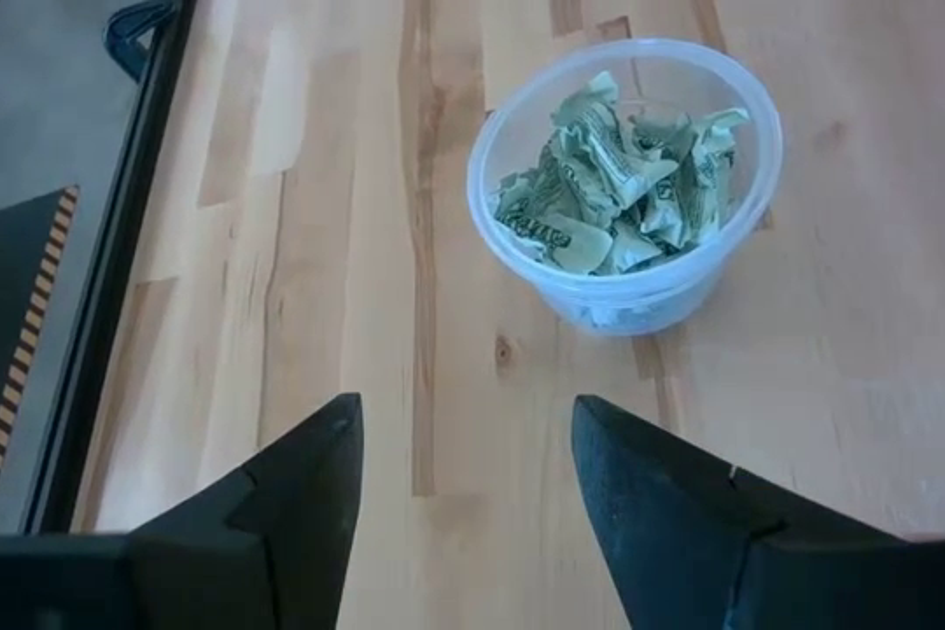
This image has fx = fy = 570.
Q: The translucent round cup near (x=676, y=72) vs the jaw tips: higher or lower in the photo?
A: higher
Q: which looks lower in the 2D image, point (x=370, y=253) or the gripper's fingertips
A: the gripper's fingertips
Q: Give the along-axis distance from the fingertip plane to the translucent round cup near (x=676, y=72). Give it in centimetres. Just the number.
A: 13.3
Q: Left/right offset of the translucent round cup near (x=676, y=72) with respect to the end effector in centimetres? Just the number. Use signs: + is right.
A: +8.6
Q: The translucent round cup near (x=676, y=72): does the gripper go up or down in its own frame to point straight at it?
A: up
